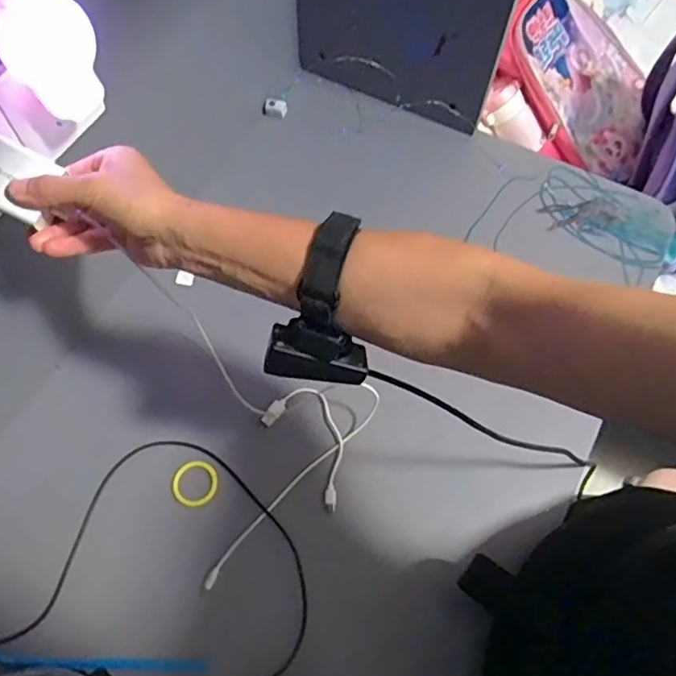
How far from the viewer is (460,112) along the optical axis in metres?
0.714

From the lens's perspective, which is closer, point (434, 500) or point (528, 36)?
point (434, 500)

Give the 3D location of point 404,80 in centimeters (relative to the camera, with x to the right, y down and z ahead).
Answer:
(8.0, -31.1, 71.0)

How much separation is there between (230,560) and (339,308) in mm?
292

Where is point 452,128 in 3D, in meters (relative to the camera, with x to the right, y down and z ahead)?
(0.143, -0.262, 0.736)

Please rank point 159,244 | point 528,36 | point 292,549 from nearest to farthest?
1. point 159,244
2. point 292,549
3. point 528,36

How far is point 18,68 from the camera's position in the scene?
387 millimetres

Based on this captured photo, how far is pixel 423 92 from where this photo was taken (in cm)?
71.1

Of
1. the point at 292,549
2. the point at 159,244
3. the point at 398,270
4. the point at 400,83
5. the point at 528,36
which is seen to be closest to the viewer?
the point at 398,270

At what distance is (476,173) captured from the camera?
2.422 feet

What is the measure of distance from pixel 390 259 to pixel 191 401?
1.073 ft

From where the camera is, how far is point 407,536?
0.547m

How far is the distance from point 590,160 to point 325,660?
33.28 inches

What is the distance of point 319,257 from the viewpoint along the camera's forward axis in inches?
14.09

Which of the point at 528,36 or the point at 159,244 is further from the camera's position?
the point at 528,36

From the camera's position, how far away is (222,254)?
0.375m

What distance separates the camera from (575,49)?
1004 millimetres

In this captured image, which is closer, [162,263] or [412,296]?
[412,296]

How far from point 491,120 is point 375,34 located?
12.55 inches

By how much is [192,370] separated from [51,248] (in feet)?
0.758

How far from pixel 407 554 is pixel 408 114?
1.729 feet

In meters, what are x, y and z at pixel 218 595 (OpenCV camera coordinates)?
(-0.109, 0.234, 0.516)

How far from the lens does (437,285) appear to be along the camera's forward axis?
0.345m
